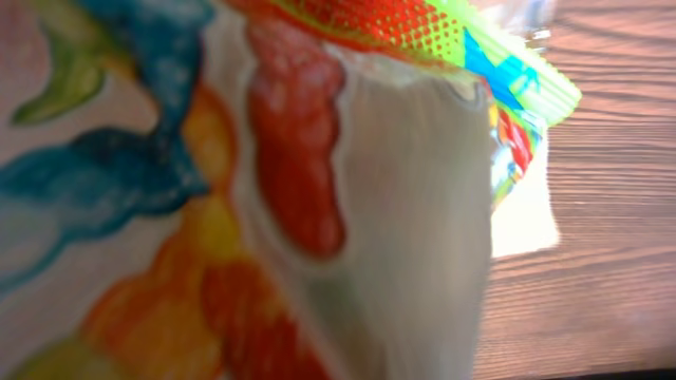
### Relative to the camera, is the spot at pixel [503, 212] farther off than the spot at pixel [537, 298]?
no

### I need to know: is the spot at pixel [506, 244] over 60 centimetres from the camera?
no

### what is distance of the spot at pixel [547, 299] to the camera
29.7 centimetres

### Camera distance of the spot at pixel [560, 60]?
17.7 centimetres

